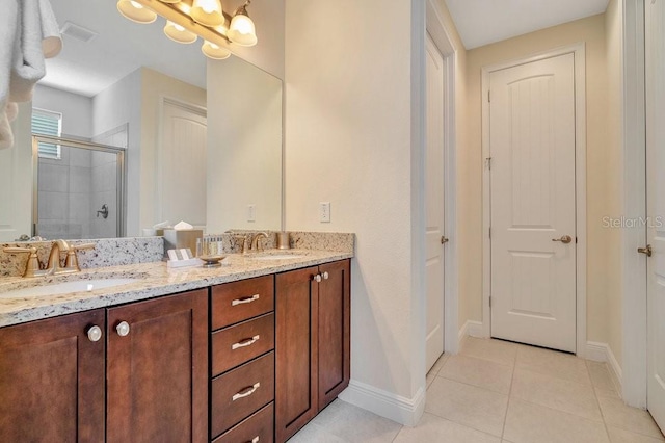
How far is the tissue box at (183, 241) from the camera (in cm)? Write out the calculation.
Edges: (163, 236), (203, 236)
Physical span: about 18.9 cm
Apparent span = 203 - 163 = 40 px
Focal length: about 310 px
Distance = focal length * physical span / apparent span = 310 * 18.9 / 40 = 146.5 cm
